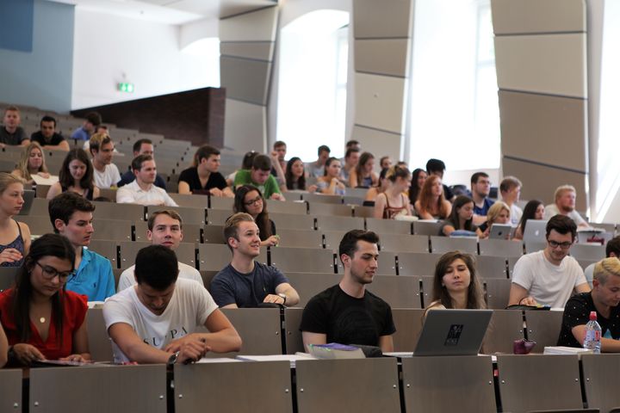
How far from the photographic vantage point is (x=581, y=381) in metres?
3.28

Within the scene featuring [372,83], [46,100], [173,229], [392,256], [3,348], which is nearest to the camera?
[3,348]

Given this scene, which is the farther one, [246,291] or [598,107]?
[598,107]

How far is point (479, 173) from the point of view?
7.15 m

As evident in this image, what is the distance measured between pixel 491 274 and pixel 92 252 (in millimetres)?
2821

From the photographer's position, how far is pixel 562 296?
15.7ft

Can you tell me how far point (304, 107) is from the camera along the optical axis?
1438 centimetres

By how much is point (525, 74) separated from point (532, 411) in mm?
7359

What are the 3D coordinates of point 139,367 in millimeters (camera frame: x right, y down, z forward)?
(-498, 470, 2410)

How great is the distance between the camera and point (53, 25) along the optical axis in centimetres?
1500

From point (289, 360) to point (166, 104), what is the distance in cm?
1149

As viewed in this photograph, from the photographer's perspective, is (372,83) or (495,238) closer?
(495,238)

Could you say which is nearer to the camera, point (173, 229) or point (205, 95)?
point (173, 229)

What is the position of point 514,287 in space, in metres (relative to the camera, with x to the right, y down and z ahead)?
(1.18, 0.47, 4.75)

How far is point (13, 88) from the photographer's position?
14547 mm

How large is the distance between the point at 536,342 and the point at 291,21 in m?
10.6

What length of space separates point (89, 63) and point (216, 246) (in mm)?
11973

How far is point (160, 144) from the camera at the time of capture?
37.2ft

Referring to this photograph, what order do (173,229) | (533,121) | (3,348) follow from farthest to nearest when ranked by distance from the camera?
(533,121), (173,229), (3,348)

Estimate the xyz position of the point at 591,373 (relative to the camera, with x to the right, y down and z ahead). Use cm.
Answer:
(112, 66, 328)

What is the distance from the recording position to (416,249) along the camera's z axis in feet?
19.2

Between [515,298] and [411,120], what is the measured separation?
7.00 m

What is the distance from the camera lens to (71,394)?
231 centimetres
